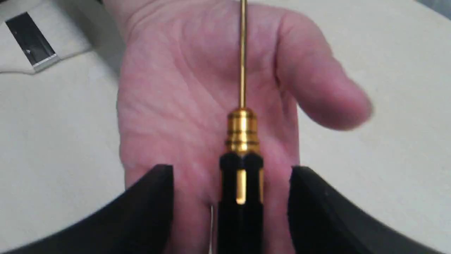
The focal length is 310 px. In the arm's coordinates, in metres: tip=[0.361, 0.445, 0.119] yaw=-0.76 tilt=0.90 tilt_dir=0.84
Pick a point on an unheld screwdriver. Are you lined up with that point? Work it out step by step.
Unheld screwdriver: at (241, 130)
Going straight down, the gripper lands at: (231, 188)
Offset right in the picture ≈ 0.003 m
Offset up in the picture ≈ 0.018 m
Picture right, in the arm's axes = (cos(yaw), sin(yaw)) = (cos(-0.76), sin(-0.76)) = (0.725, -0.689)
Picture up, in the arm's axes = (-sin(yaw), cos(yaw)) = (0.689, 0.725)
Move = offset right × picture right + offset up × picture up = 0.003 × (0.725, -0.689) + 0.018 × (0.689, 0.725) = (0.015, 0.011) m
New position = tip + move = (0.361, 0.445) + (0.015, 0.011) = (0.376, 0.456) m
Distance to move = √(0.015² + 0.011²) = 0.019 m
Lined up (within 0.02 m)? 0.019 < 0.02, so yes
